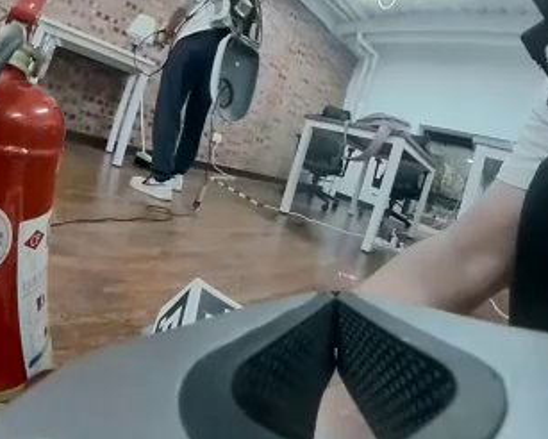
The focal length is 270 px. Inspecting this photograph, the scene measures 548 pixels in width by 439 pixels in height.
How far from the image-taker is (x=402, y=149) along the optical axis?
125.4 cm

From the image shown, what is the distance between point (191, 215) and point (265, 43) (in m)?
2.10

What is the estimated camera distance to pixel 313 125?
1.56 metres

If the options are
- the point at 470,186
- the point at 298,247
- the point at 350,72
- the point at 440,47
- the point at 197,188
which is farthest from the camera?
the point at 350,72

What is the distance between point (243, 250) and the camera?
39.98 inches

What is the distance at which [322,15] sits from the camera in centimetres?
258.9

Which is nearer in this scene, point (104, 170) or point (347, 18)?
point (104, 170)

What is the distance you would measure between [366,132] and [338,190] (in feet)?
5.92

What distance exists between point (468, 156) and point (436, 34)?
150.4 cm

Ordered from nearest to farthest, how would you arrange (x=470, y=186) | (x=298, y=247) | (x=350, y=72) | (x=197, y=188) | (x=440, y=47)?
(x=470, y=186) → (x=298, y=247) → (x=197, y=188) → (x=440, y=47) → (x=350, y=72)

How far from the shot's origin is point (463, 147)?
252.4 centimetres

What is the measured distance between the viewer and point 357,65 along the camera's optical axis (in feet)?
10.81

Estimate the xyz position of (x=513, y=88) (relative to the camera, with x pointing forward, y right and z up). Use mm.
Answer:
(1986, 2611, 1401)

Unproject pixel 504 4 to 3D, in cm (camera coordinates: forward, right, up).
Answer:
(153.6, 227.1, 218.2)

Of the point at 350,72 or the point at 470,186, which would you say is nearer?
the point at 470,186

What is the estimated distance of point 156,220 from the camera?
1.05 meters

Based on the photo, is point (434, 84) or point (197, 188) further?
point (434, 84)

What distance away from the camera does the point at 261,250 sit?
1.06m

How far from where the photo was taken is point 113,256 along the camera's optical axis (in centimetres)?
71.7

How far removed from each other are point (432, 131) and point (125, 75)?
3098 millimetres

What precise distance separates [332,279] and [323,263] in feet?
0.44

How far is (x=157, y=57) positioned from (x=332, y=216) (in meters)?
1.87

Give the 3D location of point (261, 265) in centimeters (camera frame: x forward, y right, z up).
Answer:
(93.6, -4.3, -15.3)
